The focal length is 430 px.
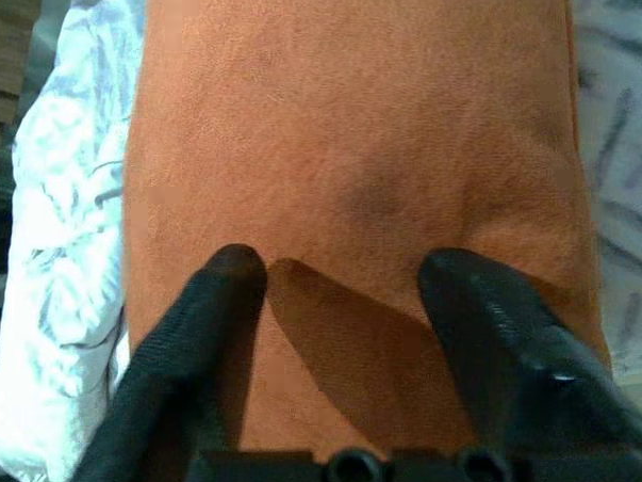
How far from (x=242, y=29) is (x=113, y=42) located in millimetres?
758

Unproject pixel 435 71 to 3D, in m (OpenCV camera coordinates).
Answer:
(0.028, -0.041, 0.103)

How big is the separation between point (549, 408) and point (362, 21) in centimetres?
9.5

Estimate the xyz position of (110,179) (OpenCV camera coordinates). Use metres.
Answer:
(-0.229, -0.066, 0.465)

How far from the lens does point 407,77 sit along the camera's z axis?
0.343 feet

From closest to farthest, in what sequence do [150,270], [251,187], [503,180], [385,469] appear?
[385,469], [503,180], [251,187], [150,270]

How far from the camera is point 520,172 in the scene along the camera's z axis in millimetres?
98

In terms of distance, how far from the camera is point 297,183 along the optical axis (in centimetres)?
11.2

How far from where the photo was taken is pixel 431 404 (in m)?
0.102

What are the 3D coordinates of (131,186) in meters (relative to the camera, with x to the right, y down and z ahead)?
(-0.078, -0.023, 0.177)

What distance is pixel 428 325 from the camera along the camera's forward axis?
0.337ft

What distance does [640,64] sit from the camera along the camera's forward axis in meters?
0.127

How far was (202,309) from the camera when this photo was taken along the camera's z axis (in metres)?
0.071

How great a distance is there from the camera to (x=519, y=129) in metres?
0.100

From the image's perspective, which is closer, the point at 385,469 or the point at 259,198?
the point at 385,469

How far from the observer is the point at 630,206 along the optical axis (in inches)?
4.65

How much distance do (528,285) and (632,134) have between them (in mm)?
79

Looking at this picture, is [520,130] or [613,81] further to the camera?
[613,81]

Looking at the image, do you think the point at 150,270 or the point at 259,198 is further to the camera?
the point at 150,270

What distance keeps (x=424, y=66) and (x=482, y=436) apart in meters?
0.081

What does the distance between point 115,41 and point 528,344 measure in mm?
860

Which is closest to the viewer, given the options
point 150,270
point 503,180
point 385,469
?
point 385,469

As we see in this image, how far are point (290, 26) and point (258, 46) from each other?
12 mm
